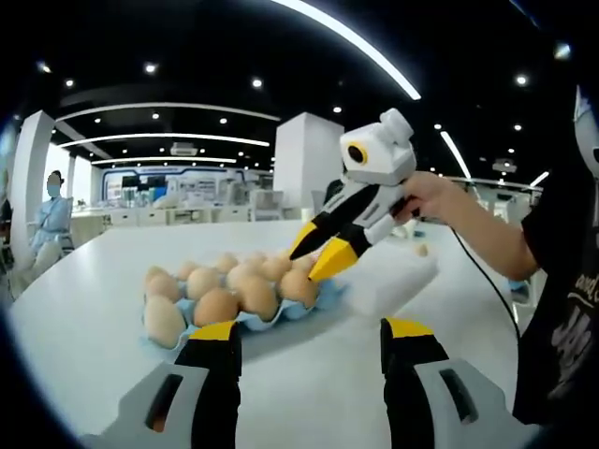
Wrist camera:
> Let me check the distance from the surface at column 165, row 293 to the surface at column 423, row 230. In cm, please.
122.0
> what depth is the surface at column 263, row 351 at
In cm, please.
15.8
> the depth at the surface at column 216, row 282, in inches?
7.6
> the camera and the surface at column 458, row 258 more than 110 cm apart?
No.
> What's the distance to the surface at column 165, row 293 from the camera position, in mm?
151
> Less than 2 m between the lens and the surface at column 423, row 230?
Yes.
